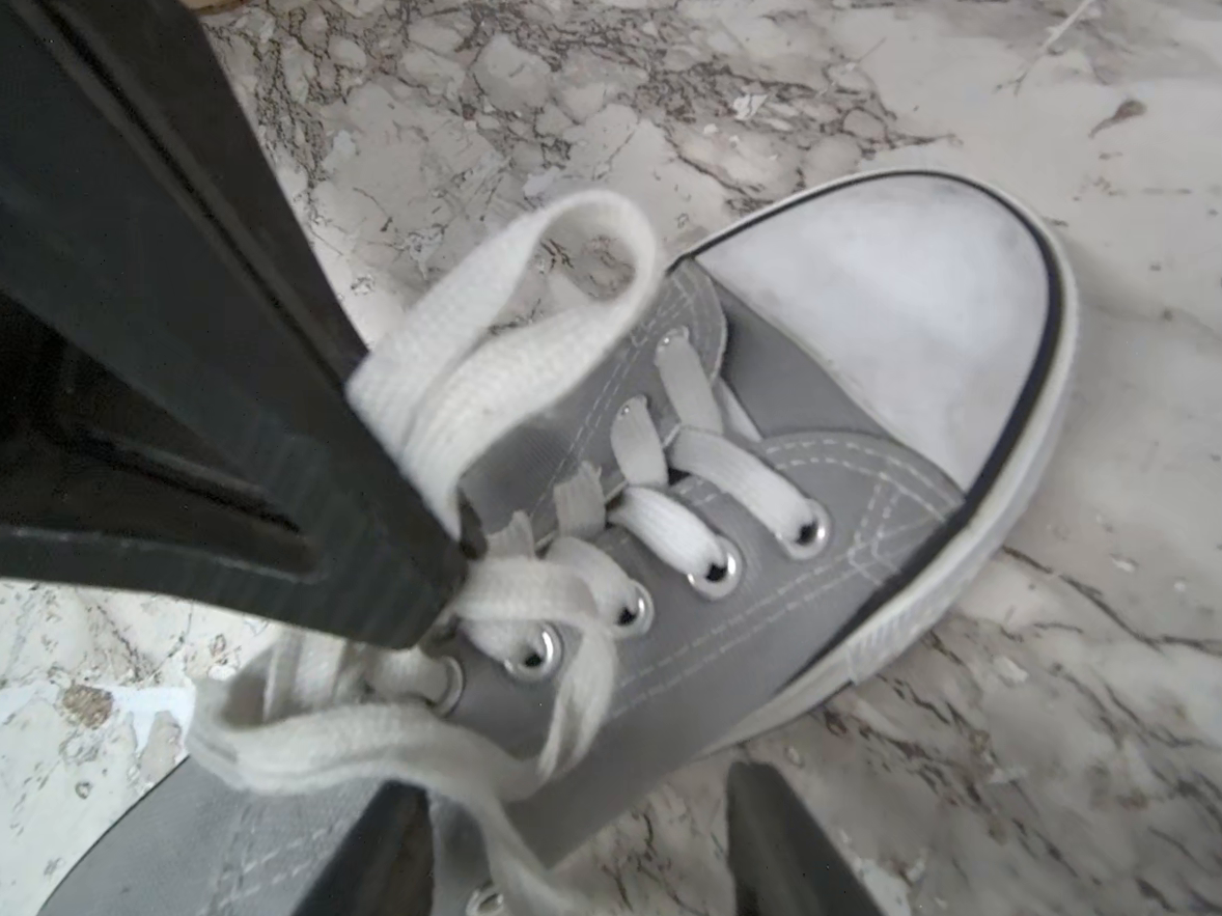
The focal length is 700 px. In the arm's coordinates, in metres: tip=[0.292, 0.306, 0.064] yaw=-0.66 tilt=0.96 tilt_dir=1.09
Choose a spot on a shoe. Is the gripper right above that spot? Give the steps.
Shoe: pixel (800, 445)
Going straight down, the gripper lands at: (632, 812)
Error right in the image ≈ 0.039 m
Error up in the image ≈ 0.053 m
Image right, in the arm's axes = (cos(yaw), sin(yaw)) = (cos(-0.66), sin(-0.66)) = (0.790, -0.613)
Image up, in the arm's axes = (-sin(yaw), cos(yaw)) = (0.613, 0.790)
Move = error right × image right + error up × image up = 0.039 × (0.790, -0.613) + 0.053 × (0.613, 0.790) = (0.063, 0.018) m
Goal = tip + move = (0.292, 0.306) + (0.063, 0.018) = (0.355, 0.324) m
Distance to move = √(0.063² + 0.018²) = 0.066 m
Lined up (within 0.02 m)? 0.066 ≥ 0.02, so no
